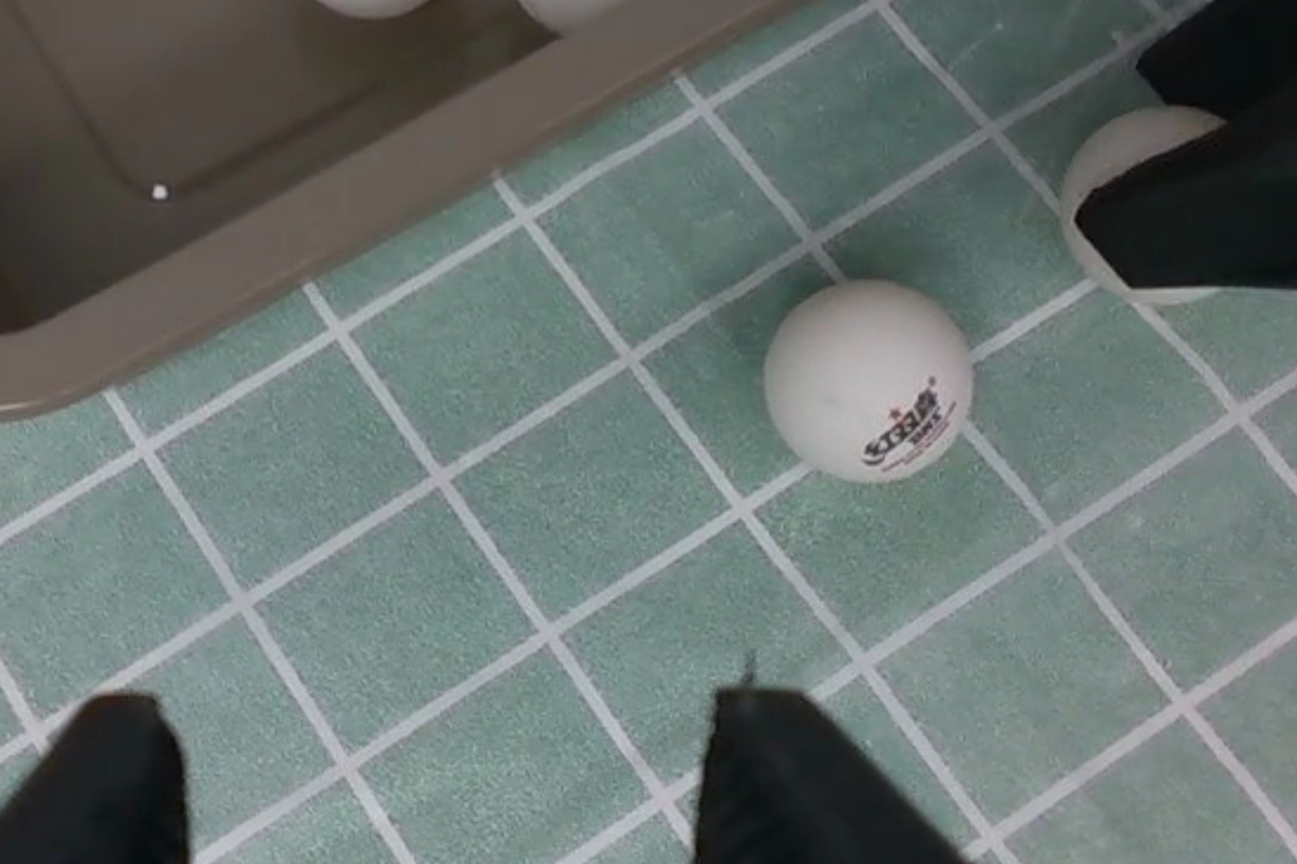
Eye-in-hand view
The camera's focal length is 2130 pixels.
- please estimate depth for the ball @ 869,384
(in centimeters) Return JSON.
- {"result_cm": 40.7}
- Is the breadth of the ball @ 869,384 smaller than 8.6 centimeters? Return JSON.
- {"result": true}
